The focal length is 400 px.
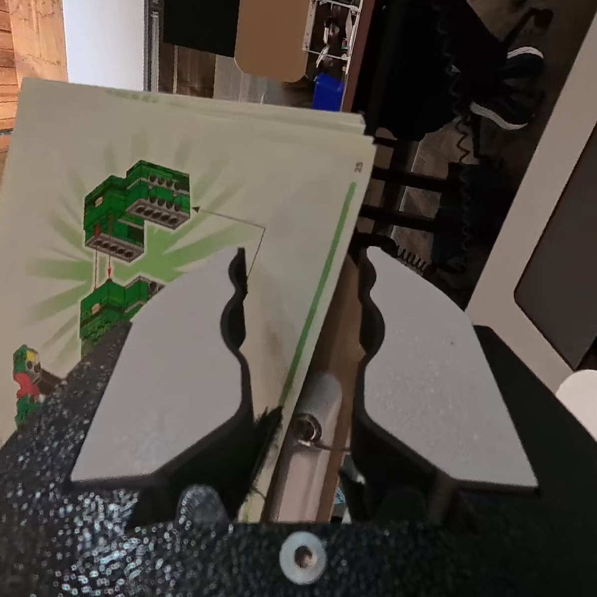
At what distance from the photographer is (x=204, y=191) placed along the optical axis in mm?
168

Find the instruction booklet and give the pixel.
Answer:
[183,215]

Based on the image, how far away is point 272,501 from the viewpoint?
15.1 cm

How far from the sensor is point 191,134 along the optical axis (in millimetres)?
170

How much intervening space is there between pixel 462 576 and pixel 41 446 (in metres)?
0.07

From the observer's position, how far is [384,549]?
0.05 metres

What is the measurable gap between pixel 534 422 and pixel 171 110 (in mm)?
176

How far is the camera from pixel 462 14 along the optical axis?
1.49 metres

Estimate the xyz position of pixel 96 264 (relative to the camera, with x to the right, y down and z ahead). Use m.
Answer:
(-0.093, -0.017, 0.183)

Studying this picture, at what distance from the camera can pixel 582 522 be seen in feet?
0.19

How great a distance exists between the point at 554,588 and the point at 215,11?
1.46 metres

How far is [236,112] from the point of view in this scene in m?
0.16

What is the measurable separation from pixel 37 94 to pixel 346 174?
163 millimetres

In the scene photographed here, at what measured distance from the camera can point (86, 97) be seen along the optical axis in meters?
0.18

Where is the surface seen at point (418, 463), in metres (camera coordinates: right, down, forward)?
(0.019, 0.026, 0.066)
